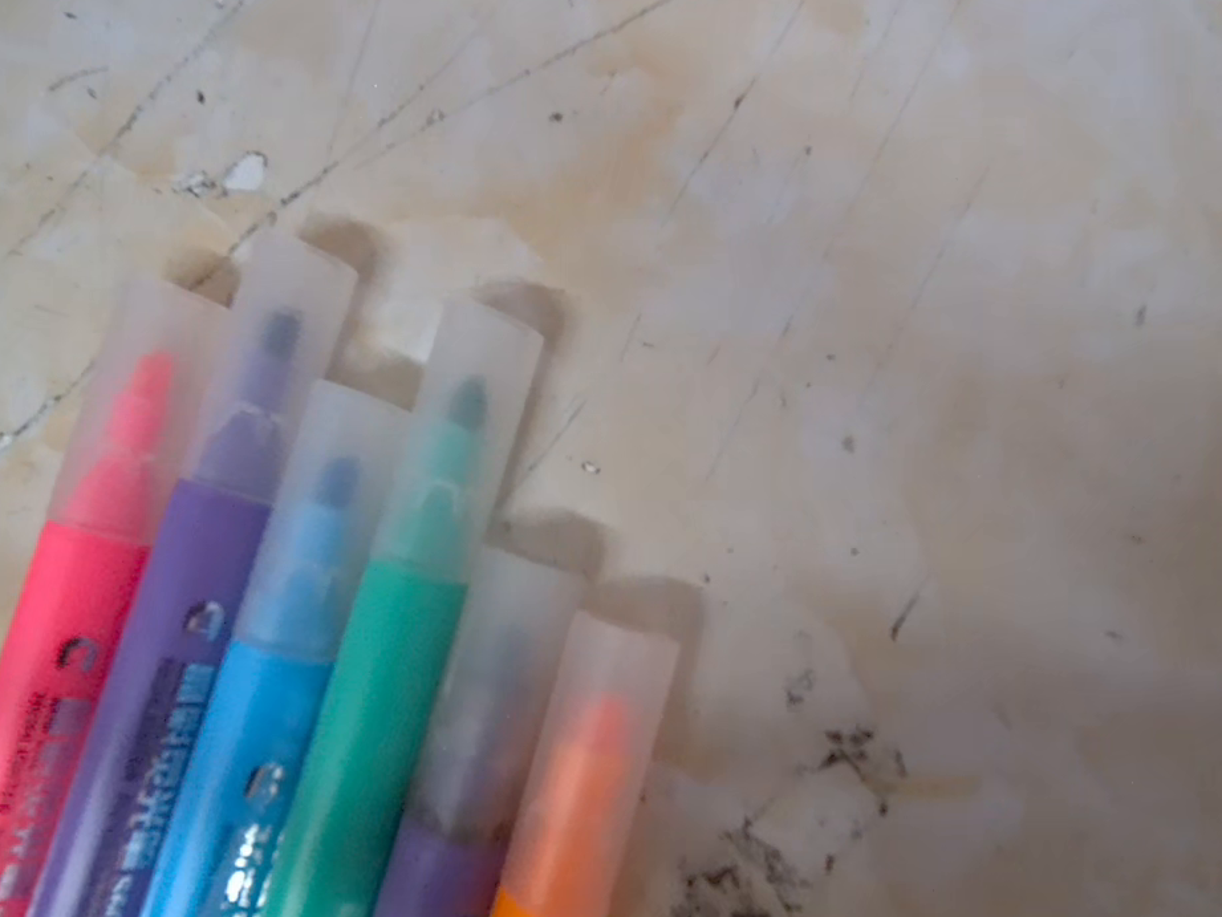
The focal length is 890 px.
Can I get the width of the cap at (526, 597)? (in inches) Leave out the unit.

0.6

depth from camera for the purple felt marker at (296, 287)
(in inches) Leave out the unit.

5.4

